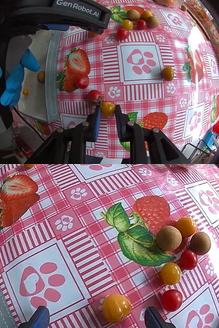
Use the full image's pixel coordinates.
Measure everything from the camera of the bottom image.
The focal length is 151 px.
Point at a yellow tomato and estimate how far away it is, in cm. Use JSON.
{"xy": [116, 307], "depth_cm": 11.6}
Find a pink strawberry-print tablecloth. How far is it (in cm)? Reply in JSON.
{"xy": [71, 204], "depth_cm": 15.5}
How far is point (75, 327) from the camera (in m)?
0.132
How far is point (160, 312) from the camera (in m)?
0.135
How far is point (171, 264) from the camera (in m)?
0.128
